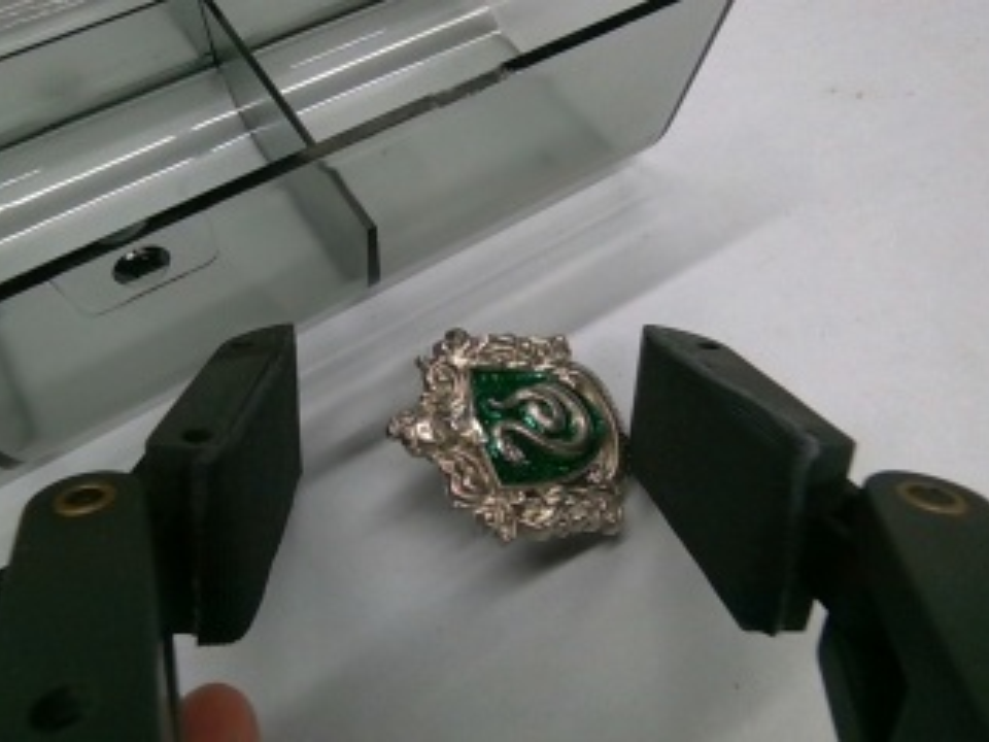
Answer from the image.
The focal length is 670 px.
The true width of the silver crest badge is 4 cm.
